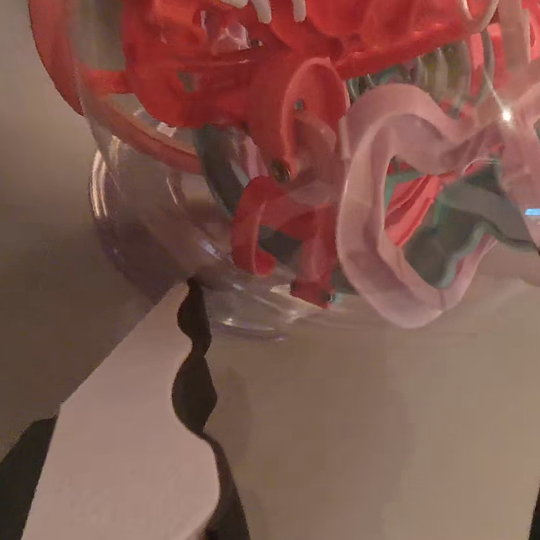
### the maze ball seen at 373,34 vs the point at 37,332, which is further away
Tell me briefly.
The point at 37,332 lies farther out.

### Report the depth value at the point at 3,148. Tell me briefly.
About 8.2 inches.

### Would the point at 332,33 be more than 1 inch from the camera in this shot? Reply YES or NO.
YES

